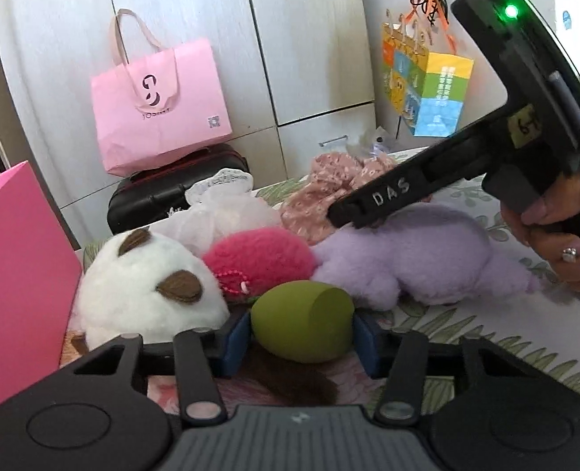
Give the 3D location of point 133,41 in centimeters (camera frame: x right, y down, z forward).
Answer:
(-39.9, -49.3, 66.3)

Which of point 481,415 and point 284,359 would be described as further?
point 284,359

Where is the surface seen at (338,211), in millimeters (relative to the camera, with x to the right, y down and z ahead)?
(26, -13, 179)

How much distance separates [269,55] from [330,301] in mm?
868

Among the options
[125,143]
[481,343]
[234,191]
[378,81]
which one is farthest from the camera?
[378,81]

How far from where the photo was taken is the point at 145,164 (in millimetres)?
711

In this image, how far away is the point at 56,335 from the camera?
0.179 m

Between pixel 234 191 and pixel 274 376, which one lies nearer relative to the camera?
pixel 274 376

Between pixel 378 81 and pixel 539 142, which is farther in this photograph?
pixel 378 81

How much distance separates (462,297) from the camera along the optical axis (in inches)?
5.73

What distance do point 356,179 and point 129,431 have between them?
0.201 metres

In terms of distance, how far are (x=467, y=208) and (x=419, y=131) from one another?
0.477 m

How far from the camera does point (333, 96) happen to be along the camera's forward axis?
0.946 m

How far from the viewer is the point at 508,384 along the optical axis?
2.36 inches

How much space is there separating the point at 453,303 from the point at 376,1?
0.964 meters

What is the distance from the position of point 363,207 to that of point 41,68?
907 mm

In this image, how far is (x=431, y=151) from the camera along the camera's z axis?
0.137 metres

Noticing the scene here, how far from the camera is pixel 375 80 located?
0.952 meters

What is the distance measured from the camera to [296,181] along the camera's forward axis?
0.311 meters

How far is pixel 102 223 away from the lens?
34.48 inches

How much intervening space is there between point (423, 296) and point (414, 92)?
0.599 meters

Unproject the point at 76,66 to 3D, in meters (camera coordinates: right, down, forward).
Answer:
(-0.549, -0.434, 0.633)

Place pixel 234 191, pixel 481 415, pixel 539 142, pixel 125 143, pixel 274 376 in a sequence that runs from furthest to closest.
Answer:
1. pixel 125 143
2. pixel 234 191
3. pixel 274 376
4. pixel 539 142
5. pixel 481 415
